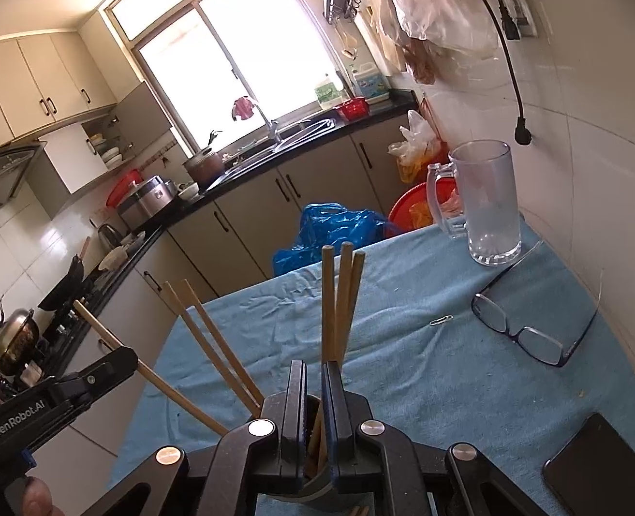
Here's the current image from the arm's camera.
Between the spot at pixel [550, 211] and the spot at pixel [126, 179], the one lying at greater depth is the spot at pixel [126, 179].
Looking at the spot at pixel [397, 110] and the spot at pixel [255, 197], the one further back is the spot at pixel [255, 197].
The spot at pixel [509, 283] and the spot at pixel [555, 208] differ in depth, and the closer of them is the spot at pixel [509, 283].
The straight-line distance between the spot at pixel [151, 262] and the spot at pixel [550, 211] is 1.566 m.
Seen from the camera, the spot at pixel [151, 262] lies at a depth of 1.327 m.
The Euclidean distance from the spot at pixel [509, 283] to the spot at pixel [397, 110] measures 1.098 m.
